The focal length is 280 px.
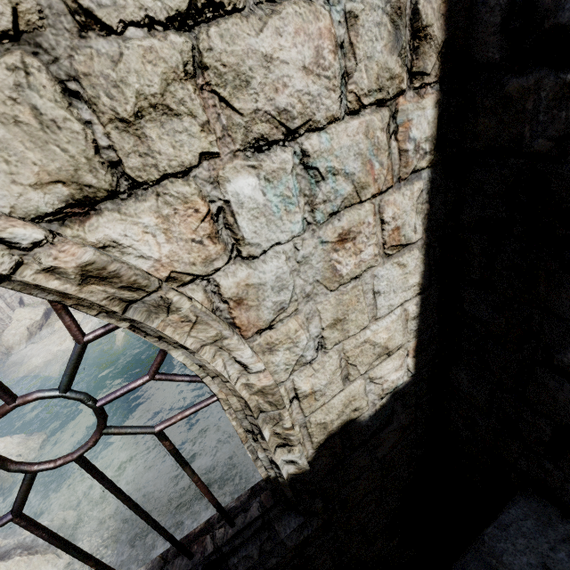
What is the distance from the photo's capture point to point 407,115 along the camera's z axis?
1454 millimetres

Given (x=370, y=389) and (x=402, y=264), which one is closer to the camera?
(x=402, y=264)

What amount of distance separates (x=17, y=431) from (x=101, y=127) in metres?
26.2

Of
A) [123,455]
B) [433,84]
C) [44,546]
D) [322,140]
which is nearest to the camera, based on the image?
[322,140]

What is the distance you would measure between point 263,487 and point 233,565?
56 centimetres

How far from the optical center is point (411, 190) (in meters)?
1.66

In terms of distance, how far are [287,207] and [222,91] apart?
0.51 m

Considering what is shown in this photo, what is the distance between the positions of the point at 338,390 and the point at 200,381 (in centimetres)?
96

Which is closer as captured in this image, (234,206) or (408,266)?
(234,206)

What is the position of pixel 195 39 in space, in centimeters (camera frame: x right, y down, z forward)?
(-29, -81, 94)

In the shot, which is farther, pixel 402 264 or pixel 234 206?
pixel 402 264

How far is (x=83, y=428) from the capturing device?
55.7 ft

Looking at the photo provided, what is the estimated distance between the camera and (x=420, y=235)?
1.84 m

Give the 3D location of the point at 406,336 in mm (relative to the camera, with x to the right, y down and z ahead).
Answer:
(933, 393, 2188)

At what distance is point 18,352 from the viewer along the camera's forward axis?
24625 mm

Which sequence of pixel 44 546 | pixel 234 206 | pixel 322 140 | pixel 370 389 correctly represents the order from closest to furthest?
pixel 234 206, pixel 322 140, pixel 370 389, pixel 44 546

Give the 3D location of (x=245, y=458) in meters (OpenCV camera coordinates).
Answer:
(-1.66, 7.27, 11.96)

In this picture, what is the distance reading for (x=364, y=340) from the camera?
1954 millimetres

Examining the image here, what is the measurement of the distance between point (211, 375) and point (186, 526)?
475 inches

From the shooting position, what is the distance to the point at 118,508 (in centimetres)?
1196

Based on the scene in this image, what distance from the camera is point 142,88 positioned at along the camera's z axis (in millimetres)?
917

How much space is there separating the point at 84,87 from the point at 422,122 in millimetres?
1516

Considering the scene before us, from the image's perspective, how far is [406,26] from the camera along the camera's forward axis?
4.19 ft
